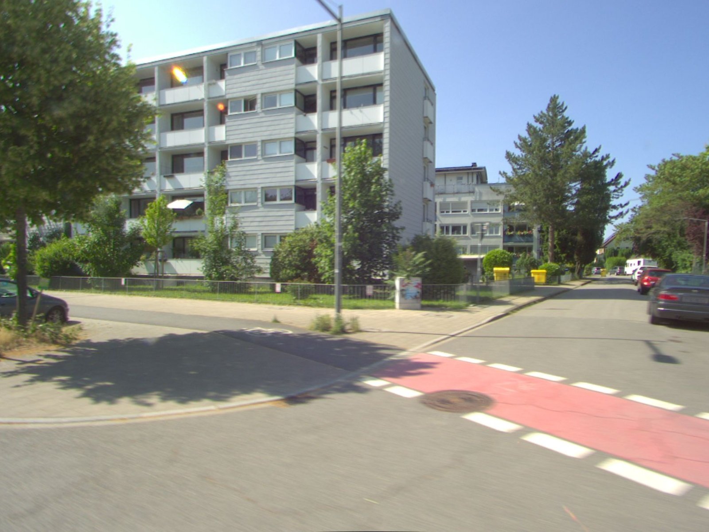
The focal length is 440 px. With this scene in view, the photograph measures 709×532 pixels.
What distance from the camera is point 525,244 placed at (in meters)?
53.4

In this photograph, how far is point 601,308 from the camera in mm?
15570

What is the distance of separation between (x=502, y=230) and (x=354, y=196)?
4122cm

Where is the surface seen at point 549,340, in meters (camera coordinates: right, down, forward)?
(4.03, 1.48, 8.82)

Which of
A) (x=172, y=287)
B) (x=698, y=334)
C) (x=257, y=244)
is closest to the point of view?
(x=698, y=334)

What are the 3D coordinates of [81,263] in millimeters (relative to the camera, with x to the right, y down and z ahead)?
(-15696, -137, 25615)

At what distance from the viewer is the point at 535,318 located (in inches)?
508

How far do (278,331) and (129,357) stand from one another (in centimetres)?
331

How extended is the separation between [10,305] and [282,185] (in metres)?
16.8

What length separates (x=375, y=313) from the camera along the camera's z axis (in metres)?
13.1

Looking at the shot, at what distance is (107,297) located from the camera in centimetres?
1861

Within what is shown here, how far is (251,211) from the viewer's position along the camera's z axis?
26.5m

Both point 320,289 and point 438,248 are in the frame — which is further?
point 320,289

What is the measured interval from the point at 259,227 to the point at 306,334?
17.8m

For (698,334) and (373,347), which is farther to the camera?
(698,334)

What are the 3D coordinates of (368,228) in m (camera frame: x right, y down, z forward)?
(0.56, -1.45, 17.40)

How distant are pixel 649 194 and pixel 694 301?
3367cm

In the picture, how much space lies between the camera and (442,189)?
186 feet

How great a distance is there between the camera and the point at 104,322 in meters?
11.3

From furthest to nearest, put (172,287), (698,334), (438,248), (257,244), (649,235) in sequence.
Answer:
(649,235)
(257,244)
(172,287)
(438,248)
(698,334)

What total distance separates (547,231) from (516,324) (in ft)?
146

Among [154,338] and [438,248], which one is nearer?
[154,338]

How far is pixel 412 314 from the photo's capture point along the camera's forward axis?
514 inches
